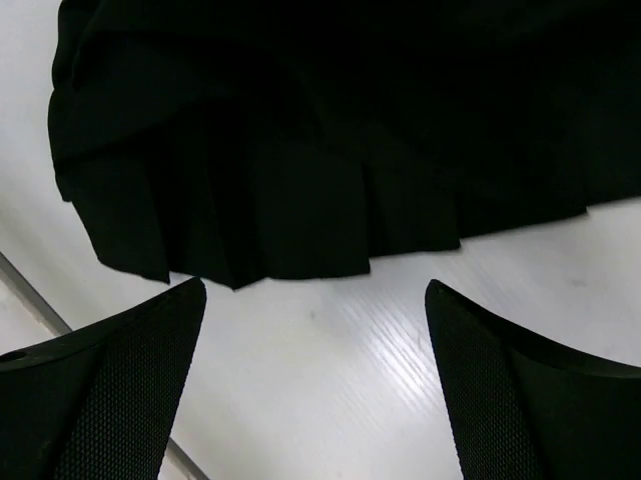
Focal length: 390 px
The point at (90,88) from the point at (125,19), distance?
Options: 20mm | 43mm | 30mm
43mm
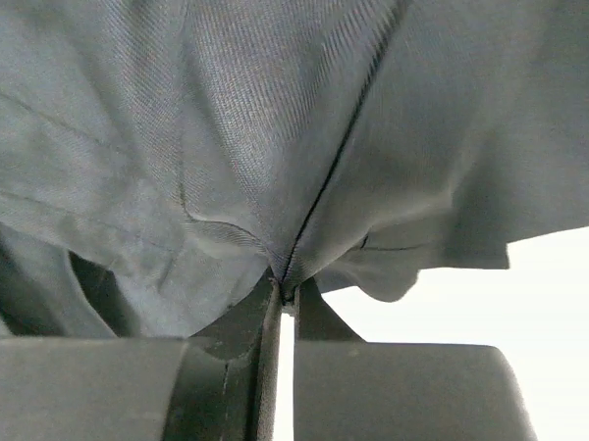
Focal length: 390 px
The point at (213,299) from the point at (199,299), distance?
8mm
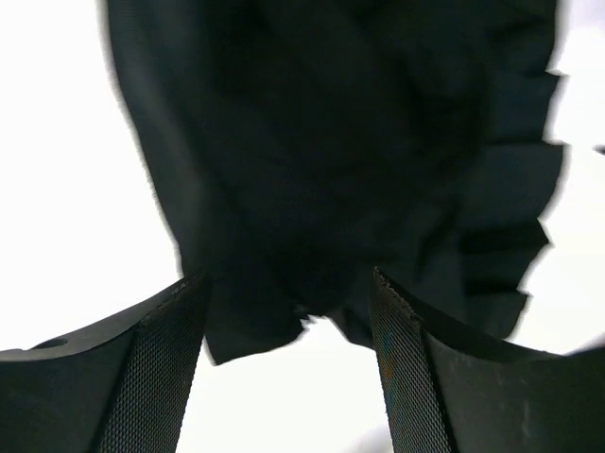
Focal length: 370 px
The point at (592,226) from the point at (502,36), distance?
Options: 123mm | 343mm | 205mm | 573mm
205mm
